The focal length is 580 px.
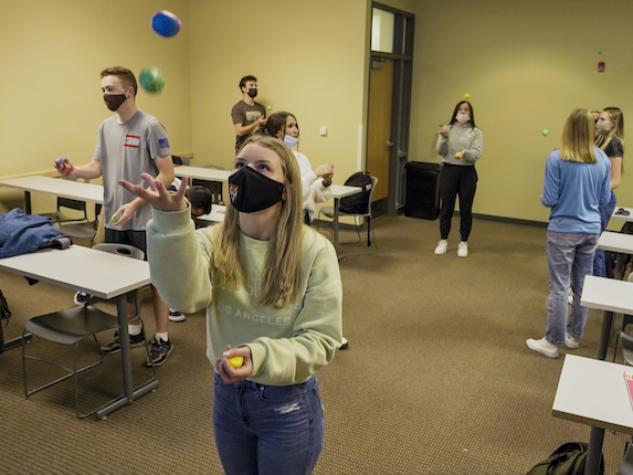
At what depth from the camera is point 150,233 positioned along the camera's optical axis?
130 cm

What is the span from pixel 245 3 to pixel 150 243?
273 inches

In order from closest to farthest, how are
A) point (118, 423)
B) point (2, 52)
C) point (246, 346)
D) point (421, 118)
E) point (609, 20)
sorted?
point (246, 346)
point (118, 423)
point (2, 52)
point (609, 20)
point (421, 118)

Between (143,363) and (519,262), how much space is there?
4.11 meters

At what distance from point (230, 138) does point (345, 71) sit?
197 cm

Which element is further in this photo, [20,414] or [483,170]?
[483,170]

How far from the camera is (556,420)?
3.14 metres

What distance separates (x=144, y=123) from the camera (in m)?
3.36

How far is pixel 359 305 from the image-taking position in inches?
188

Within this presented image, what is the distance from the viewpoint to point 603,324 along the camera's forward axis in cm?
290

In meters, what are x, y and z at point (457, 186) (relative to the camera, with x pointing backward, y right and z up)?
(-6.41, 1.57, 0.57)

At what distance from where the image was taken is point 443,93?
795 cm

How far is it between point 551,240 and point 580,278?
0.34 metres

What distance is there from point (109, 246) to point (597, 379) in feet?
8.76

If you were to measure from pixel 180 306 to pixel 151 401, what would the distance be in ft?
6.88

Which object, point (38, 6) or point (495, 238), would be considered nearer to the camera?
point (38, 6)

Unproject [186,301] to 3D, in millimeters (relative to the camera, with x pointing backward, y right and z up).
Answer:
(-1359, -307, -149)

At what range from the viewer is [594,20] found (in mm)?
6895

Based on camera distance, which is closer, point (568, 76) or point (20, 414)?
point (20, 414)

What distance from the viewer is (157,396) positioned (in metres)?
3.29

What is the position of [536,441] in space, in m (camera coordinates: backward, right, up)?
(-2.94, 1.12, -1.04)

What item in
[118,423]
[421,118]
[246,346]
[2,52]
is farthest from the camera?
[421,118]

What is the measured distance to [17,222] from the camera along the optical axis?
11.1 feet
